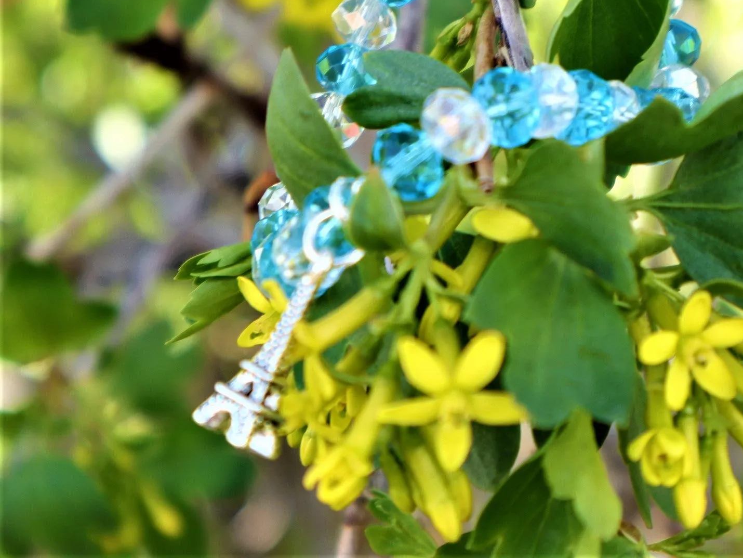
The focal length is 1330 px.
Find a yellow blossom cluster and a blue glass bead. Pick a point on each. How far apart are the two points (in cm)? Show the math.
Yellow blossom cluster: at (715, 401), depth ≈ 15.5 cm
Blue glass bead: at (509, 105), depth ≈ 15.5 cm
Offset across the image ≈ 4.2 cm
Depth offset = 15.5 − 15.5 = 0.0 cm
Distance = √(offset across the image² + depth offset²) = √(4.2² + 0.0²) = 4.2 cm
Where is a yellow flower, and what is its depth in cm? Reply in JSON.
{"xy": [454, 393], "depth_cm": 13.9}
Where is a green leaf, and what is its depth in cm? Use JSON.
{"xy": [556, 335], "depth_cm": 14.4}
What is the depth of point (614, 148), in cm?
15.5
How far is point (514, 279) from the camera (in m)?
0.145
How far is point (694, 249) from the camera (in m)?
0.164
